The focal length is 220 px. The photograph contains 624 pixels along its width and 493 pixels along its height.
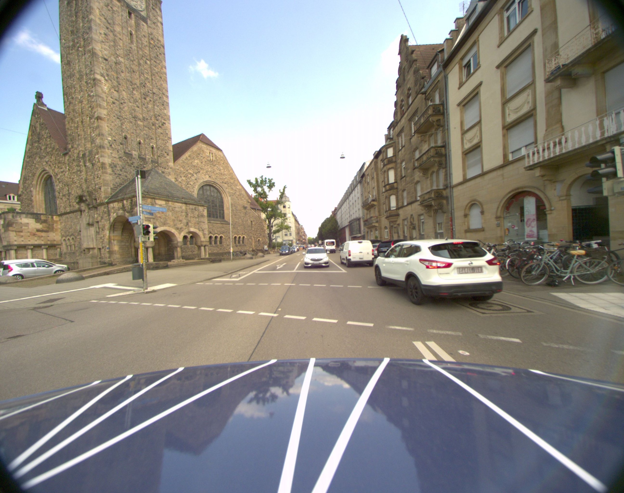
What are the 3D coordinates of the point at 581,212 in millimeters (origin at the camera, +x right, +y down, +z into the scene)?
(12267, -1669, 10013)

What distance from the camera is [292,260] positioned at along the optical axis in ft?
87.7

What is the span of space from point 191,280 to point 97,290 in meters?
4.41

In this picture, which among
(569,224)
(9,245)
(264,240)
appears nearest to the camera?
(569,224)

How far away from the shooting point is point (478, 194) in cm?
1533

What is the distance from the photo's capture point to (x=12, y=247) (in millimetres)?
22478

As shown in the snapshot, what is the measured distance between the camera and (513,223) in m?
13.7

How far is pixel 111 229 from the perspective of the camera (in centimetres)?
2131

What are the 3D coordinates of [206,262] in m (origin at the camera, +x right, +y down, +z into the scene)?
(-11.52, 1.44, 23.76)

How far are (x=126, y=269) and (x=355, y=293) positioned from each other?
1989cm

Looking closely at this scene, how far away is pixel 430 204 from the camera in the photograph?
66.2 ft

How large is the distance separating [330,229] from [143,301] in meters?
70.8

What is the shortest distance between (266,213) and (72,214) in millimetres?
45678

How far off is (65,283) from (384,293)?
19.5m

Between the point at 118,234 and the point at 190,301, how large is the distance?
822 inches

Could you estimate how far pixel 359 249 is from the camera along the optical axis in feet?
45.6

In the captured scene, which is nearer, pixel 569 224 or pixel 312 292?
pixel 312 292

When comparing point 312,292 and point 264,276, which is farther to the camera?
point 264,276

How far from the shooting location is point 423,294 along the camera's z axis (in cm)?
482

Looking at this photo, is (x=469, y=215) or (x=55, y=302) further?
(x=469, y=215)

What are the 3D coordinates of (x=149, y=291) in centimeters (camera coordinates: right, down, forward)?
(-814, 210, 1088)

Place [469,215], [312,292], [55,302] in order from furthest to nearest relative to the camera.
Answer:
[469,215] > [55,302] > [312,292]

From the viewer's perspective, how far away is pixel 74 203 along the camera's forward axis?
2399 cm
